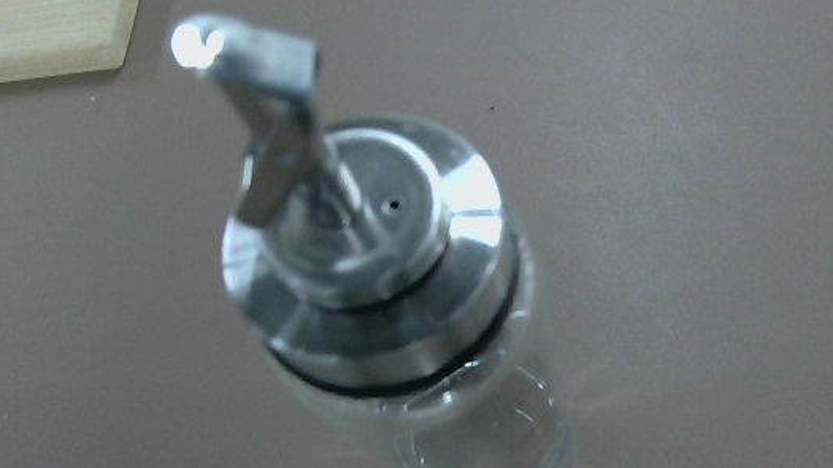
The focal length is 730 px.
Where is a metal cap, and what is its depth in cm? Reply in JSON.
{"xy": [372, 259], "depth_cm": 11.9}
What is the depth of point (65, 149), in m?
0.366
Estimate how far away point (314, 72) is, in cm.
9.8
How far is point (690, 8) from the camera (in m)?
0.359
